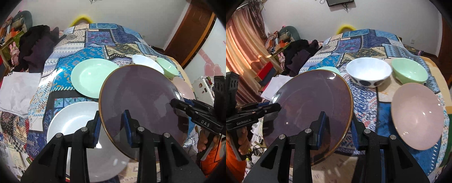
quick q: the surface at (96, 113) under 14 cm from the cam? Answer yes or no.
Yes.
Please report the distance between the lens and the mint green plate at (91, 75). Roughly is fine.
Roughly 28 cm from the viewpoint.
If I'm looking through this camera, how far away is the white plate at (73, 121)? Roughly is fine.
Maybe 18 cm.
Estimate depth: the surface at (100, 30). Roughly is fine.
The depth is 57 cm.
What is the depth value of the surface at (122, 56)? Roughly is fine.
It's roughly 36 cm from the lens.
